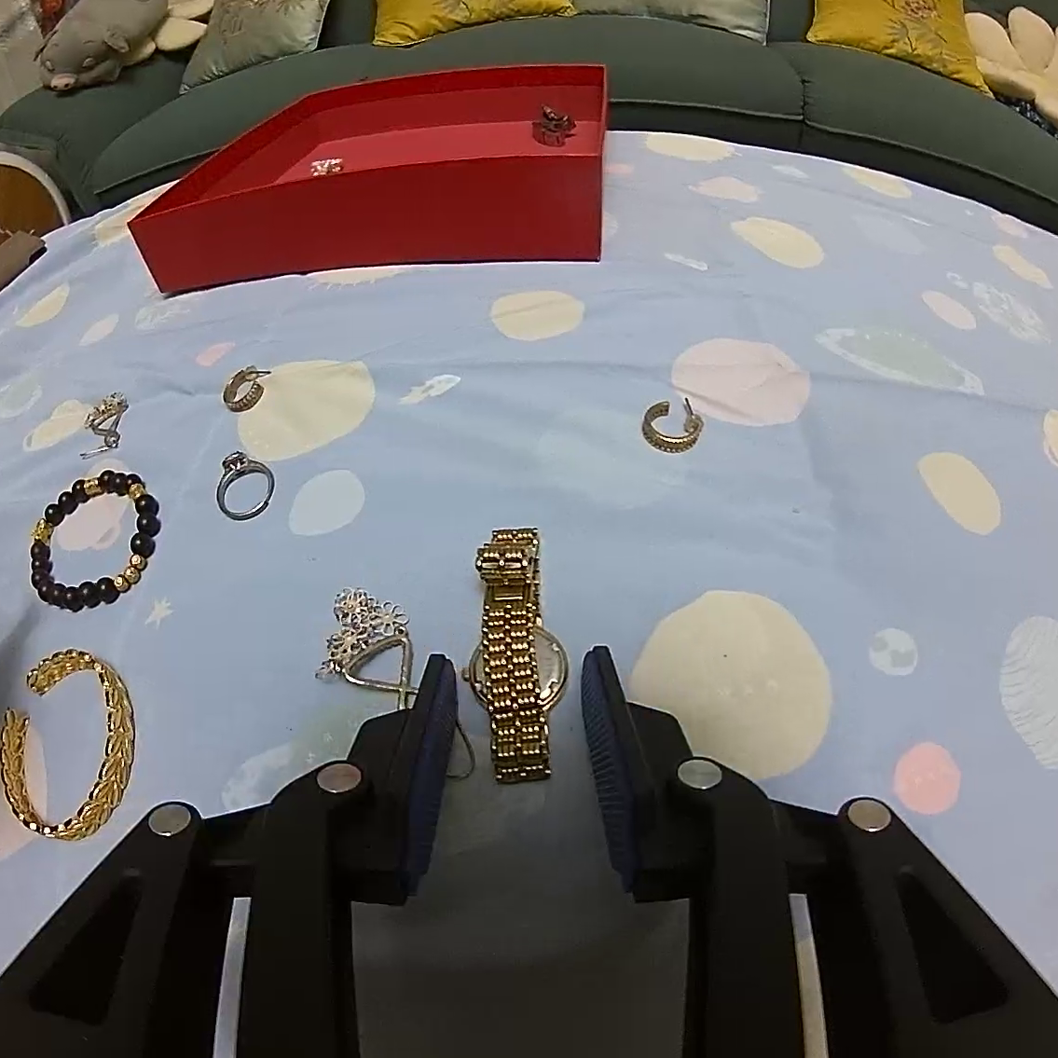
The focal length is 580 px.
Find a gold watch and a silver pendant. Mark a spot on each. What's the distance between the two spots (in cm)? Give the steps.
Gold watch: pixel (514, 650), depth: about 12.6 cm
Silver pendant: pixel (369, 638), depth: about 13.4 cm
Gap in the image plane: about 3.5 cm
Depth gap = 13.4 - 12.6 = 0.8 cm
Total distance = sqrt(gap in the image plane^2 + depth gap^2) = sqrt(3.5^2 + 0.8^2) = 3.6 cm
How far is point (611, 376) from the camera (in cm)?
18.0
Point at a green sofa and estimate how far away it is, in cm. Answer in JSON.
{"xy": [794, 74], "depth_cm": 60.9}
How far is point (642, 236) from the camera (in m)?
0.23
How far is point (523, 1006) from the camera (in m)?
0.08
